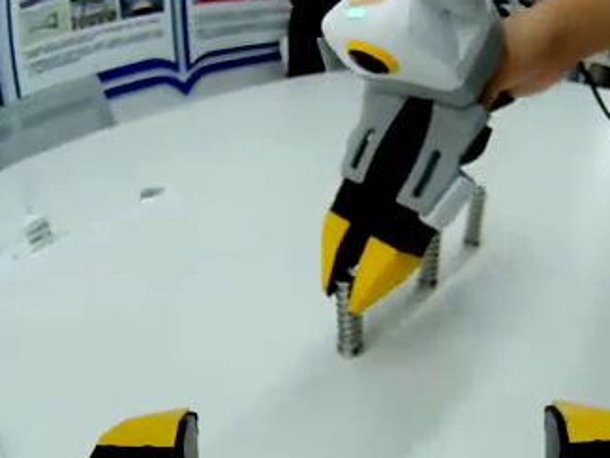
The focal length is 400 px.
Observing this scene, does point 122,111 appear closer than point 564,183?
No

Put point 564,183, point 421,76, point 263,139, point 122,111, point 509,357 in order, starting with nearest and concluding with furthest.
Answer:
point 421,76 → point 509,357 → point 564,183 → point 263,139 → point 122,111

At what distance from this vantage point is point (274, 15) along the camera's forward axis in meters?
2.417

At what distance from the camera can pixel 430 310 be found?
0.281 metres

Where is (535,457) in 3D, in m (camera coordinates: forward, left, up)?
(0.164, -0.121, -0.127)

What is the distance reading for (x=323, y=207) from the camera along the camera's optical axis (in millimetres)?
439

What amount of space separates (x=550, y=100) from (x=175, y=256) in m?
1.058

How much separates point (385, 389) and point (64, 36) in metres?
2.208

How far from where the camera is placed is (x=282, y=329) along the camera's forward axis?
0.281m

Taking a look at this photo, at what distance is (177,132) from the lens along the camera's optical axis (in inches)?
31.81

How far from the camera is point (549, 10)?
17.2 centimetres

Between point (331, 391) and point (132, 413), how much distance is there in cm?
13.1

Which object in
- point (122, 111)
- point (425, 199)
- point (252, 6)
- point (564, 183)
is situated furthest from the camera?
point (252, 6)

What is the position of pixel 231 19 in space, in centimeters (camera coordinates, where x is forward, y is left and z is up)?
(224.5, 50.2, 131.1)

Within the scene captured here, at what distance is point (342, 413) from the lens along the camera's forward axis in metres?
0.214

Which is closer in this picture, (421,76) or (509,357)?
(421,76)

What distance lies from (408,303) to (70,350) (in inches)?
10.79

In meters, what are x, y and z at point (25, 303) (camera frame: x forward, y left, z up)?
(0.324, 0.286, -0.073)

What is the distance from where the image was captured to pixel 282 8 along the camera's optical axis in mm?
2427

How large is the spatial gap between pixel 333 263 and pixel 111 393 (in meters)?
0.178

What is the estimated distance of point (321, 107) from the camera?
88.2 centimetres

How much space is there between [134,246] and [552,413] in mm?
406

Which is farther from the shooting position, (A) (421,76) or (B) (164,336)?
(B) (164,336)
